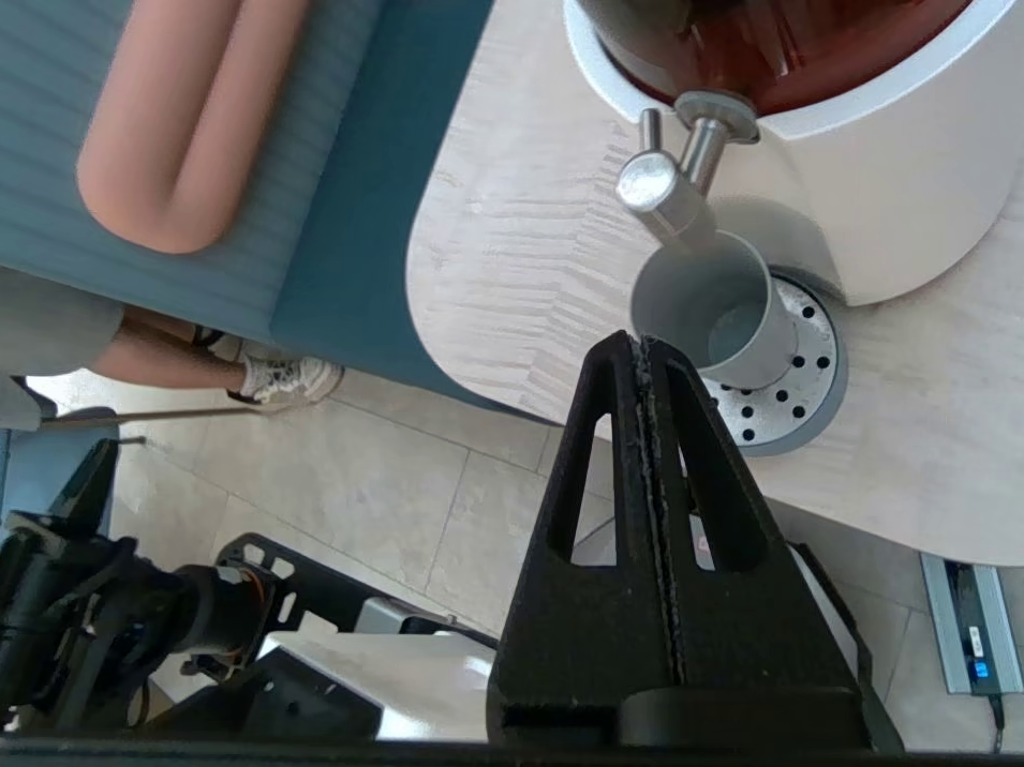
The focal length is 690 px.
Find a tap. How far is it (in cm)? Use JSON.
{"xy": [661, 185], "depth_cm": 25.3}
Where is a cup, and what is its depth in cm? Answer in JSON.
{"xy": [703, 292], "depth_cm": 40.9}
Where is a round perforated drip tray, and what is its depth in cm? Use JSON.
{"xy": [775, 416], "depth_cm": 43.5}
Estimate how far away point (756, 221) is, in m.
0.378
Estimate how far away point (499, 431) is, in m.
1.481
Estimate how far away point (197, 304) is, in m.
1.123
